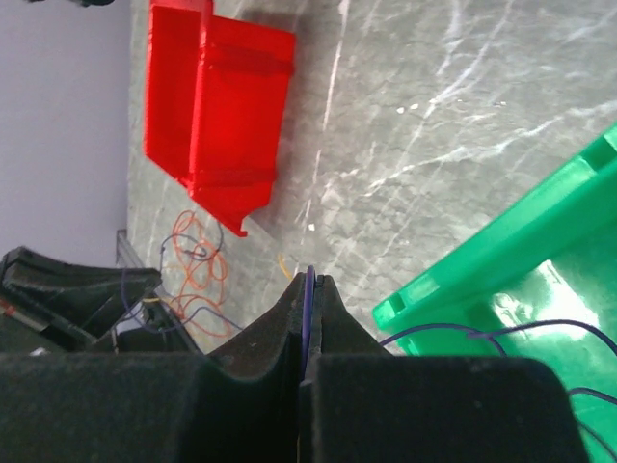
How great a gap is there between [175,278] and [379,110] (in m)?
0.434

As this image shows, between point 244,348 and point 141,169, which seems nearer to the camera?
point 244,348

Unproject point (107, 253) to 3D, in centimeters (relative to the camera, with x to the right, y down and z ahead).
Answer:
(-38.7, 4.2, 82.5)

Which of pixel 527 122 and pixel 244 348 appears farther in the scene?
pixel 527 122

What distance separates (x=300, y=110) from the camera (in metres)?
0.335

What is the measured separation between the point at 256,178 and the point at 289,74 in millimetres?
88

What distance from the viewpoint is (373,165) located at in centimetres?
27.7

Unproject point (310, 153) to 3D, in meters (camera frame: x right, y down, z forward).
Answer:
(0.002, -0.061, 0.330)

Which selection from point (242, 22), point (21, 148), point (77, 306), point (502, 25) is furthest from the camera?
point (21, 148)

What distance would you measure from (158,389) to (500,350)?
216 millimetres

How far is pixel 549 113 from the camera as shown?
7.31 inches

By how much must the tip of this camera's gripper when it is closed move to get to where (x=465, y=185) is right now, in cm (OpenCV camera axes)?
(8.4, -4.3, 7.5)

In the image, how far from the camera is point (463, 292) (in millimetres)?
176

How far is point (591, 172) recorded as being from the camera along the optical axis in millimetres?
107

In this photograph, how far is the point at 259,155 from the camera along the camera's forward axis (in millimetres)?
353

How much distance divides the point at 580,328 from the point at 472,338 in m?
0.053

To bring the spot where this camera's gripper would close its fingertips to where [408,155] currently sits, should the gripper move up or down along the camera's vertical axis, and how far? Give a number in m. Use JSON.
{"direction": "up", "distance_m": 0.064}

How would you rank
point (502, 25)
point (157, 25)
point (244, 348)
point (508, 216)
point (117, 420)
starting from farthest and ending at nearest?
point (157, 25)
point (502, 25)
point (508, 216)
point (244, 348)
point (117, 420)

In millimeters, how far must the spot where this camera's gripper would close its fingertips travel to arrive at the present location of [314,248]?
188

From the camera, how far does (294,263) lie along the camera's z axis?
0.362 m

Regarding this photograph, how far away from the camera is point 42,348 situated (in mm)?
380

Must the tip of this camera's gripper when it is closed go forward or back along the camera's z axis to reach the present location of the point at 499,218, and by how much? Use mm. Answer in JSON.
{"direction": "back", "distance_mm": 20}

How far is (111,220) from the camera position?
31.64 inches

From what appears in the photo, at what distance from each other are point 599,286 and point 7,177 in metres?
0.797

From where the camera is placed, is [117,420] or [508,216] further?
[508,216]

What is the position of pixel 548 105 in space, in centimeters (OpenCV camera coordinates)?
(11.1, -5.8, 18.6)

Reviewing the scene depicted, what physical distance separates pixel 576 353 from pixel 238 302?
0.336 meters
